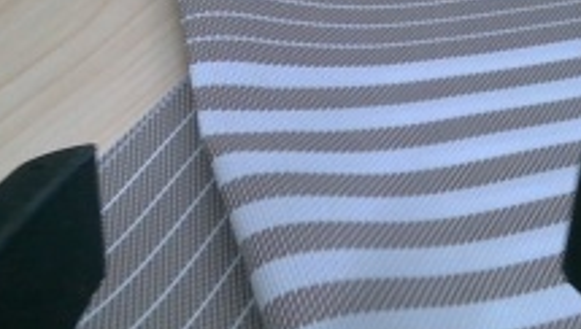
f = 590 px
distance camera to the point at column 376, row 41:
0.280 meters
farthest of the point at column 66, row 230 and the point at column 293, row 322:
the point at column 293, row 322
distance from camera to the point at column 347, row 249:
0.213 meters
the point at column 498, row 74 z-depth:
0.277 meters
distance camera to the point at column 144, row 60:
0.261 meters
